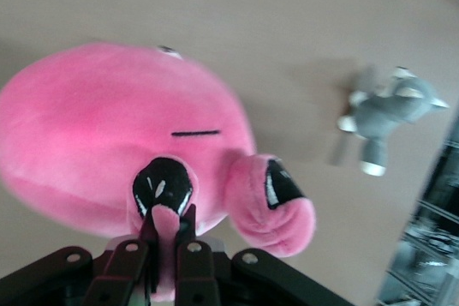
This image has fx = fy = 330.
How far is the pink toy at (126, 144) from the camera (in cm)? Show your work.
Actual size ≈ 17.0 cm
Edge pixels: (25, 68), (276, 256)
Apparent size = √((276 − 25)² + (256 − 68)²) = 314 px
Depth = focal length × actual size / apparent size = 330 × 17.0 / 314 = 17.9 cm
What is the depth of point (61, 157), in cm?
17.1
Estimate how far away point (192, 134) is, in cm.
17.9
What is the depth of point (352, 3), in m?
0.780
